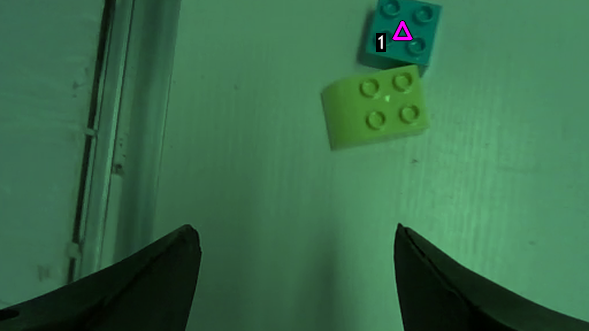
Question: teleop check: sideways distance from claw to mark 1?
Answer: Right 4.7 centimetres

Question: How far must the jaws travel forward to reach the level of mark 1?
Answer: Approx. 11.5 centimetres

